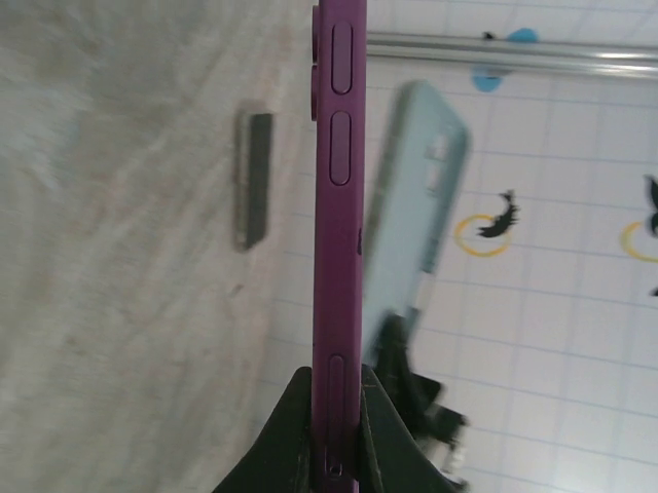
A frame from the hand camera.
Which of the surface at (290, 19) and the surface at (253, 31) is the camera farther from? surface at (290, 19)
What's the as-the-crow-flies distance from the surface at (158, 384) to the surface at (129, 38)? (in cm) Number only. 25.5
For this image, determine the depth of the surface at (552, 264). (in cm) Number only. 60.6
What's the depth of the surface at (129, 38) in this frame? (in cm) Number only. 23.8
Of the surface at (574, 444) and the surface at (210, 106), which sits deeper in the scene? surface at (574, 444)
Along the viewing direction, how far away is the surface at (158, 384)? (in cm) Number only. 33.0
